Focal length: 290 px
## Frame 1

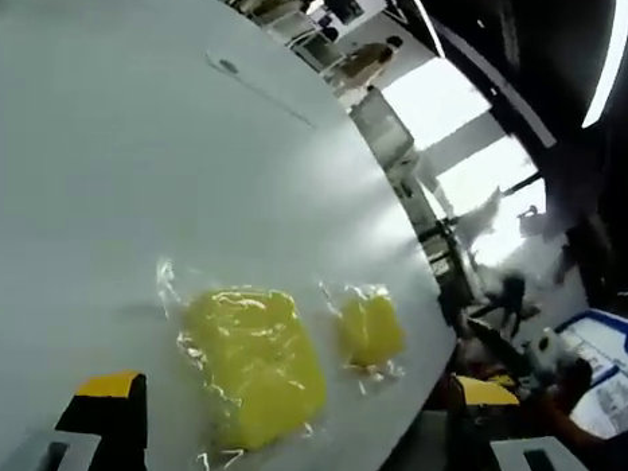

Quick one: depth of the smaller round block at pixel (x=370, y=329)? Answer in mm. 271 mm
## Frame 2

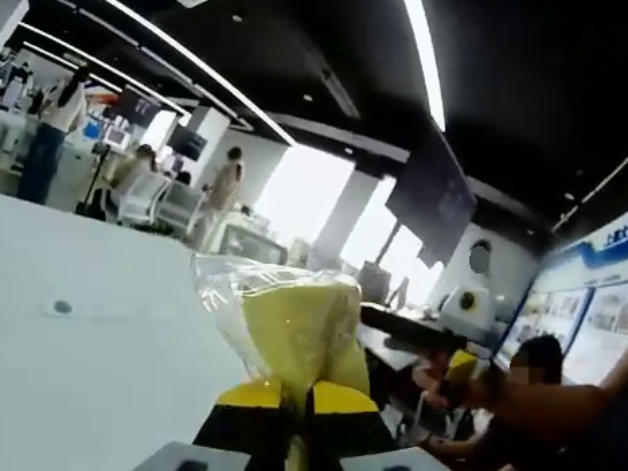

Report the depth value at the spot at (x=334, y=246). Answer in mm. 4617 mm
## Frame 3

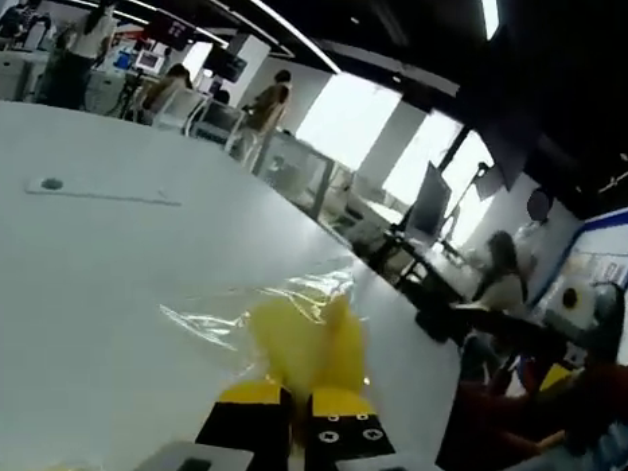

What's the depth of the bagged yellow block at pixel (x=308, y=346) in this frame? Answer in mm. 101 mm
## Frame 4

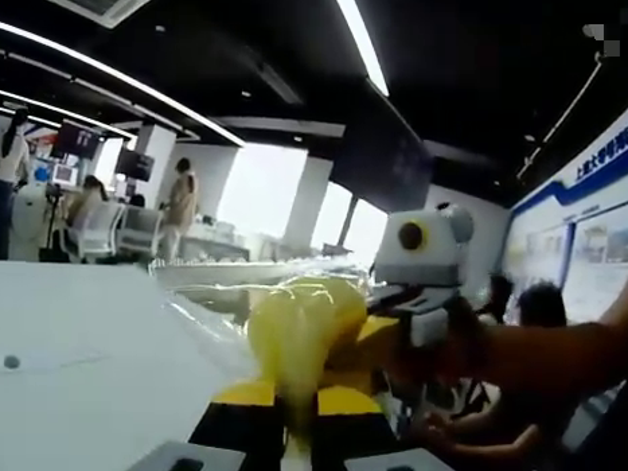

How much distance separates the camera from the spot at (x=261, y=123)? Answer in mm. 4061 mm
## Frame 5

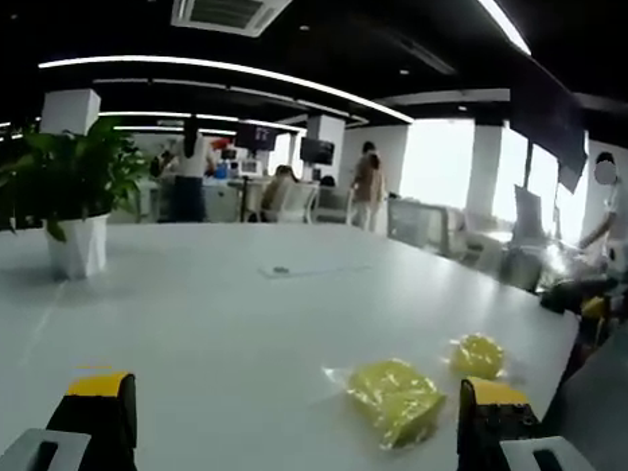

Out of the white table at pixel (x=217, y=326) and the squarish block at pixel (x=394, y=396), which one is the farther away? The white table
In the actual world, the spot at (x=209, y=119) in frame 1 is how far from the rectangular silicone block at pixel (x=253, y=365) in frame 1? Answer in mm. 242 mm
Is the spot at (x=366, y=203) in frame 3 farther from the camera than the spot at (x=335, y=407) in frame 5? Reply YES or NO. YES
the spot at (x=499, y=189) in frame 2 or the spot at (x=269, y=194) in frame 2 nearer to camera The spot at (x=499, y=189) in frame 2
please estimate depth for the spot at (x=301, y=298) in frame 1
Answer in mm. 255 mm
